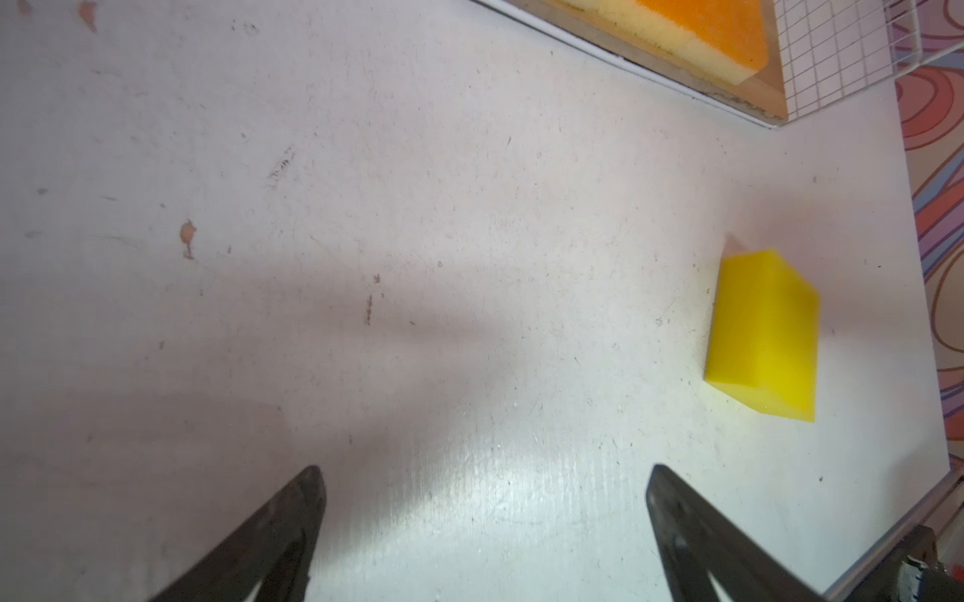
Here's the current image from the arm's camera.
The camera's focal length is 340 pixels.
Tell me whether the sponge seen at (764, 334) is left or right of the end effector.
right
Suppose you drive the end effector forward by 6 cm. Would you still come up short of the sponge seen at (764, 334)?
yes
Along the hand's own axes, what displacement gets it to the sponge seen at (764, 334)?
right: 16.7 cm, down: 2.0 cm, forward: 10.4 cm
